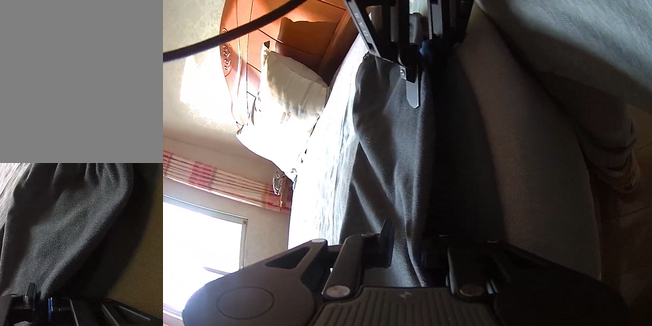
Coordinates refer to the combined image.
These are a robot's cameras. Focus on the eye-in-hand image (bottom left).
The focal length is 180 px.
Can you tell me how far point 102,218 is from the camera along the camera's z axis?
11.3 cm

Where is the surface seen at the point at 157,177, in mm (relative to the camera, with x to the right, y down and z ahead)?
(54, -45, 112)

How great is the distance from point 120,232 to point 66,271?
45mm

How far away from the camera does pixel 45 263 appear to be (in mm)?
150

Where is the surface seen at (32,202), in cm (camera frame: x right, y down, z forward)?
(-4.8, -4.3, 17.6)

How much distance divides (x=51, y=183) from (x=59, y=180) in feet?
0.04

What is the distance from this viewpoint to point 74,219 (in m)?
0.14

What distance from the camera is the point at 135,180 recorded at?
0.11m

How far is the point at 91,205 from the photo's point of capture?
0.13 meters

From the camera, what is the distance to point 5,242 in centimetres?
19.2

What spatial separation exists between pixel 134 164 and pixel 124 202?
0.03 m

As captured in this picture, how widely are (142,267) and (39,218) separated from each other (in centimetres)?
10.9

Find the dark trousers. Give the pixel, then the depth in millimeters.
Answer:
(72, 205), 145 millimeters

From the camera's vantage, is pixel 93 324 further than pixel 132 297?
No

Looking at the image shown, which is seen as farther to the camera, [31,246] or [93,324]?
[31,246]

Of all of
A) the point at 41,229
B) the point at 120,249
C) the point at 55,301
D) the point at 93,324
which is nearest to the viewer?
the point at 93,324

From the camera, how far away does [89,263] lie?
12.5cm

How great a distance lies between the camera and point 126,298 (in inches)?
4.30
